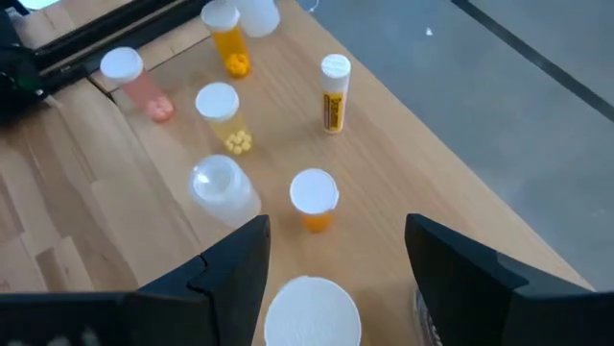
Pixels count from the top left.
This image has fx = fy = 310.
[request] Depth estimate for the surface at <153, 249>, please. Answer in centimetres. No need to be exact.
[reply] 37 centimetres
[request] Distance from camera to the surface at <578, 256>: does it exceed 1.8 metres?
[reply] no
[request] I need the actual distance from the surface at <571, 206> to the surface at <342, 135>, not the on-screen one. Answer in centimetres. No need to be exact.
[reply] 143 centimetres
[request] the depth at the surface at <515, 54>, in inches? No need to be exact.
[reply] 60 inches
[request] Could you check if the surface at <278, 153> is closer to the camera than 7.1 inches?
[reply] no
